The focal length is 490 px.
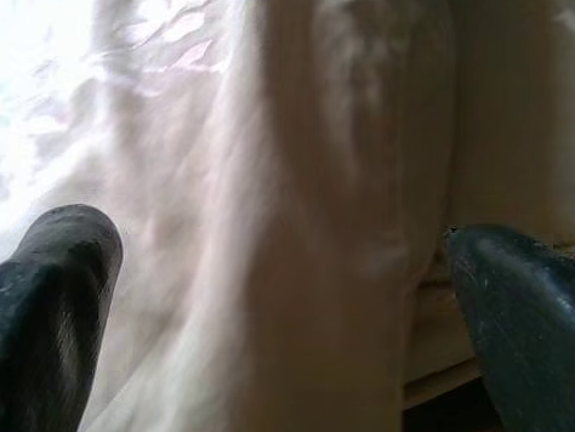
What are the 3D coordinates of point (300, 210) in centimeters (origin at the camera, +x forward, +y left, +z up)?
(14.4, -0.3, 0.2)

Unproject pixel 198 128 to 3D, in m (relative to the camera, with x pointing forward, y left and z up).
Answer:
(0.171, 0.032, 0.031)

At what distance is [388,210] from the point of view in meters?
0.167

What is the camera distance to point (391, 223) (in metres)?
0.166

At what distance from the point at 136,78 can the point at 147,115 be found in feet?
0.075

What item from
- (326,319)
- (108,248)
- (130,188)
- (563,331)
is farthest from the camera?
(130,188)

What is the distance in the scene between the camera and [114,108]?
0.191m

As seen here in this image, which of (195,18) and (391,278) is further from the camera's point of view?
(195,18)

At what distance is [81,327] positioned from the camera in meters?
0.079

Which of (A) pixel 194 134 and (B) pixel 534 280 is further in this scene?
(A) pixel 194 134

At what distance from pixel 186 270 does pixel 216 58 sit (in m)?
0.085

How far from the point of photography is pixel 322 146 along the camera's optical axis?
16.0 centimetres

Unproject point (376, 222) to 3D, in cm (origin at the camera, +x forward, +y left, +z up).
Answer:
(16.4, -2.9, -0.2)

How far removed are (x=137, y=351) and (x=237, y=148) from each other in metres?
0.066

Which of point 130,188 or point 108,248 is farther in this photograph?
point 130,188

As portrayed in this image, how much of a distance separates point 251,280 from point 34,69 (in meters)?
0.162

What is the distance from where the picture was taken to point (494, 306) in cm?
8.4

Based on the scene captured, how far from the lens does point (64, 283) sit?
0.236ft

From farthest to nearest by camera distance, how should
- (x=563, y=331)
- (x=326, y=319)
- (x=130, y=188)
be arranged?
(x=130, y=188), (x=326, y=319), (x=563, y=331)

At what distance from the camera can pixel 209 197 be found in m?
0.152

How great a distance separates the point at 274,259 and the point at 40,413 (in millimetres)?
78

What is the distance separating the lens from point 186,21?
0.656 ft

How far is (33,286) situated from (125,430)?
0.074 m
